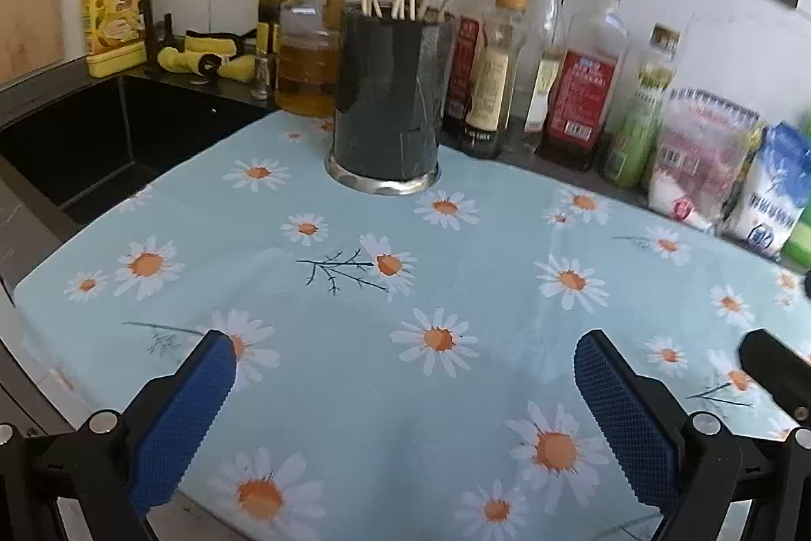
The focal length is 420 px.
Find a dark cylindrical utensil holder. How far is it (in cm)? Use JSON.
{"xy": [394, 66], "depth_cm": 33.2}
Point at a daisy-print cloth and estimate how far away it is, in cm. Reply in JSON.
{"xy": [405, 439], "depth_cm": 20.2}
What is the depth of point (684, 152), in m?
0.401
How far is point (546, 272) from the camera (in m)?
0.330
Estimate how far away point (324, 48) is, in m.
0.476
